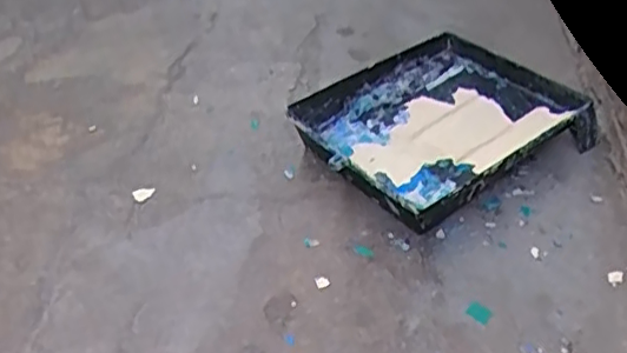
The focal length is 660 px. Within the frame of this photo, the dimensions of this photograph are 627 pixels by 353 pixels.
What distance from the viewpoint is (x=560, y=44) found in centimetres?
126.3

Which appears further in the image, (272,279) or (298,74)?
(298,74)

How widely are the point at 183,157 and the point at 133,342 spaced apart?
417 millimetres

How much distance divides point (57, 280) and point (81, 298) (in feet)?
0.151

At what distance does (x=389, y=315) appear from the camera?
772mm

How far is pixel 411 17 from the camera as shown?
57.19 inches

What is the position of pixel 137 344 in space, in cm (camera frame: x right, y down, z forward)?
(-20.1, 19.2, 75.7)

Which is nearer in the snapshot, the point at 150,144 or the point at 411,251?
the point at 411,251

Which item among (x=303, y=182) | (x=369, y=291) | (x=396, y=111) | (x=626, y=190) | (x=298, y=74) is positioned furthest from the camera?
(x=298, y=74)

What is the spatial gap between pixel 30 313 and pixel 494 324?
0.559 meters

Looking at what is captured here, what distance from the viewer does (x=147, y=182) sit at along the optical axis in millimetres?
1041

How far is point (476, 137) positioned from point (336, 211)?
259mm

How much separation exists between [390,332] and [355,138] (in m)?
0.422

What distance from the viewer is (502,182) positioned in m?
0.950

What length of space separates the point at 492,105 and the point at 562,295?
0.374 meters

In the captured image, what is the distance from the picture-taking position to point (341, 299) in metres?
0.800

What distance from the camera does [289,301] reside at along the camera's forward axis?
794 millimetres

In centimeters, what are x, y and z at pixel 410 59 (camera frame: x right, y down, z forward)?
(17.4, -21.0, 118.5)

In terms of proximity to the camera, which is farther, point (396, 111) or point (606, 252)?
point (396, 111)

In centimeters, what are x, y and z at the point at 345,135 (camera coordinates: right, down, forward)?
(5.4, -6.7, 109.6)

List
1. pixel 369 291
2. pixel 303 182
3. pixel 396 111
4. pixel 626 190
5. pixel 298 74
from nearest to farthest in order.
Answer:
pixel 369 291, pixel 626 190, pixel 303 182, pixel 396 111, pixel 298 74

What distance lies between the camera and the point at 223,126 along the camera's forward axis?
3.908 feet

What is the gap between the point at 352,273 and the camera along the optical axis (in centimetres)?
83.2
